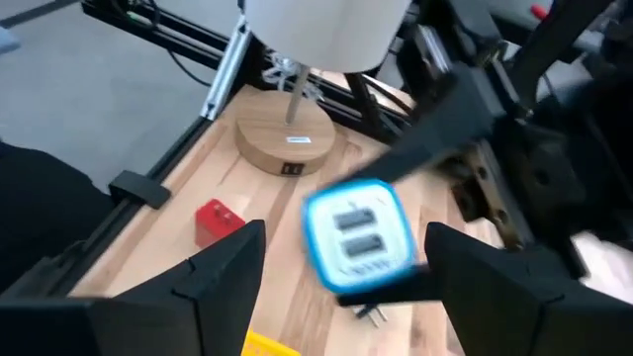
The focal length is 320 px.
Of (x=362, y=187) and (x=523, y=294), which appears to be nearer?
(x=523, y=294)

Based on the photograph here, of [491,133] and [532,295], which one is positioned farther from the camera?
[491,133]

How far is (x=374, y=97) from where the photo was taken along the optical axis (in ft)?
1.64

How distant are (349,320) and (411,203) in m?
0.20

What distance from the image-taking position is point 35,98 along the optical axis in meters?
1.42

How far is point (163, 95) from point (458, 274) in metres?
1.83

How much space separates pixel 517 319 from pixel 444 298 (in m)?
0.03

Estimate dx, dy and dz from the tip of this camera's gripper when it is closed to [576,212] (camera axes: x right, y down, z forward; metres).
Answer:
(0.087, -0.007, 0.010)

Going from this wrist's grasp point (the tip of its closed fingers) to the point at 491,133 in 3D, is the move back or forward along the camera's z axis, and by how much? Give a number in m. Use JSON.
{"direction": "forward", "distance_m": 0.033}

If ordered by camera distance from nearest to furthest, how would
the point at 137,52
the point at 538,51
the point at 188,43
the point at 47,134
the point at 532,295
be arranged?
1. the point at 532,295
2. the point at 538,51
3. the point at 188,43
4. the point at 47,134
5. the point at 137,52

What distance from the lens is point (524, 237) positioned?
13.2 cm

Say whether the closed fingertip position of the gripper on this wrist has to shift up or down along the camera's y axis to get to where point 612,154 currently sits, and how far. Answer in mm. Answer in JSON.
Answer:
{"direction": "up", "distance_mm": 28}

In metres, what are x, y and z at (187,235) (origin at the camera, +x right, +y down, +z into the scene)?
(-0.138, 0.060, 0.344)

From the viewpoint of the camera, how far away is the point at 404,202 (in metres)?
0.47

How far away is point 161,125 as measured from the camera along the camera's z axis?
60.22 inches

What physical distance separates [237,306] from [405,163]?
7.9 centimetres

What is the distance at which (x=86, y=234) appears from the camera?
0.33m

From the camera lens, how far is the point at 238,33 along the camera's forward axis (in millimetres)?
454

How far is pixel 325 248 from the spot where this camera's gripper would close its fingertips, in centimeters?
1.2

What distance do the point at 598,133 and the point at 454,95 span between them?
5.3 centimetres

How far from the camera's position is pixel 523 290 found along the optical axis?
2.46 inches

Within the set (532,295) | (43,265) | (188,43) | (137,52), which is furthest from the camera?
(137,52)

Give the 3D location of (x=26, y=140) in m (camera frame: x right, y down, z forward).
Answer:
(-1.168, -0.159, 1.283)

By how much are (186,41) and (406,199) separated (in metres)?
0.44

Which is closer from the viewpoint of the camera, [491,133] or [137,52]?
[491,133]

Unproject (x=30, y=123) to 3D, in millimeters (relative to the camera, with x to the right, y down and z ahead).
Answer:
(-1201, -240, 1338)

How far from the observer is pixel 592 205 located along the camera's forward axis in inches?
4.56
